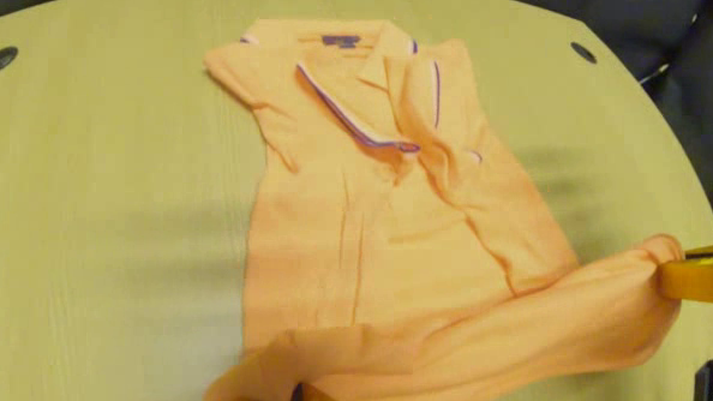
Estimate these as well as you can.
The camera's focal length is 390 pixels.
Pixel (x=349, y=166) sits 38 centimeters from the camera.
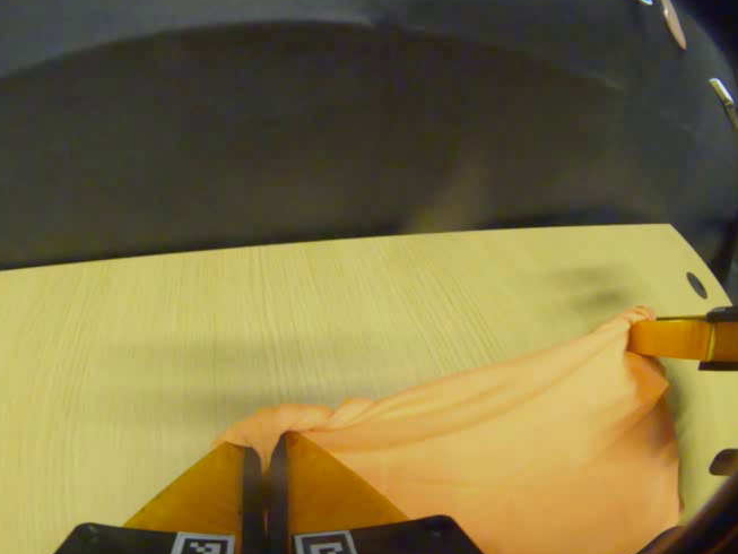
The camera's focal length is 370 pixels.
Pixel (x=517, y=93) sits 26 centimeters from the camera.
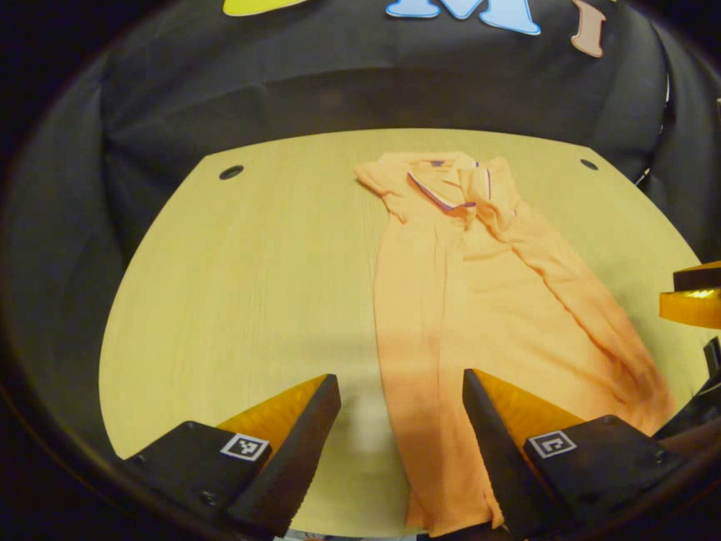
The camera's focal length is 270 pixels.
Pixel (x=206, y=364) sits 24 centimeters from the camera.
